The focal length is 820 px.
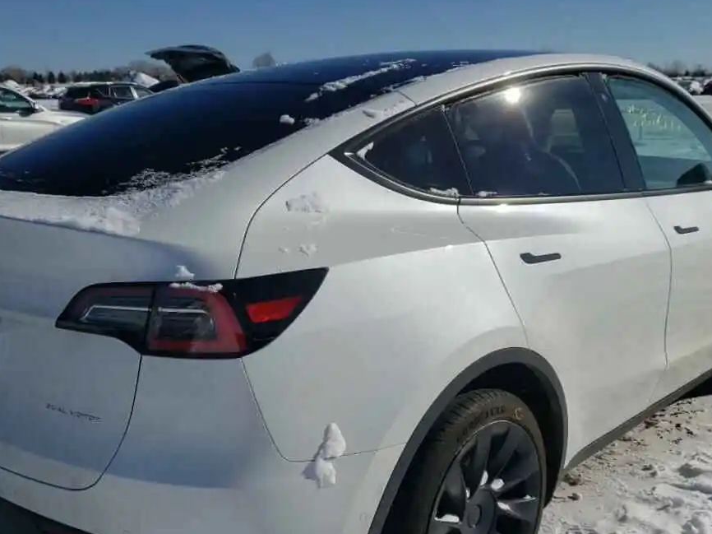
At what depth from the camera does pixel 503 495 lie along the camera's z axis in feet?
8.36

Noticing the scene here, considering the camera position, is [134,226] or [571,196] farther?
[571,196]

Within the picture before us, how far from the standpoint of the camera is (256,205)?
77.5 inches

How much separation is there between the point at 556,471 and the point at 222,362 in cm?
146

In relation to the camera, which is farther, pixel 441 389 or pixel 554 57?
pixel 554 57

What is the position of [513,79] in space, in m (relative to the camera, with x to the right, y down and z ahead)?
(0.55, -0.65, 2.87)

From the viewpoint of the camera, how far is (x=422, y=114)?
247 cm

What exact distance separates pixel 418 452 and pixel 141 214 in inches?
36.8

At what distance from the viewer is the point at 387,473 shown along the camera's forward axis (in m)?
2.03

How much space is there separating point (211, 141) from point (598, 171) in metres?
1.50

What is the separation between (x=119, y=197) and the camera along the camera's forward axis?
2.07 metres

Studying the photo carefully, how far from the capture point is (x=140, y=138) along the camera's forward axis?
2.50 metres

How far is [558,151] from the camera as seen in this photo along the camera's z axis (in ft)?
9.61

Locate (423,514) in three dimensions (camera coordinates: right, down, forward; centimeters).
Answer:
(18, 65, 213)

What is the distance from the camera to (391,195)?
2222 millimetres

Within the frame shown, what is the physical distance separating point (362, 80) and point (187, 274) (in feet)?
3.89

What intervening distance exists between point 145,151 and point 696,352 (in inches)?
96.6

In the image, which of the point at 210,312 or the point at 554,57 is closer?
the point at 210,312

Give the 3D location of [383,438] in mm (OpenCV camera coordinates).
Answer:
(68, 426, 2009)

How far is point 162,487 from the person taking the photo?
71.3 inches

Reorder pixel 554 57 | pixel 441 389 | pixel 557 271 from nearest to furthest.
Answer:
pixel 441 389
pixel 557 271
pixel 554 57

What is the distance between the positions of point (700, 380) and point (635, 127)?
3.94 ft

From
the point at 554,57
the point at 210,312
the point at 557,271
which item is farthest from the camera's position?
the point at 554,57
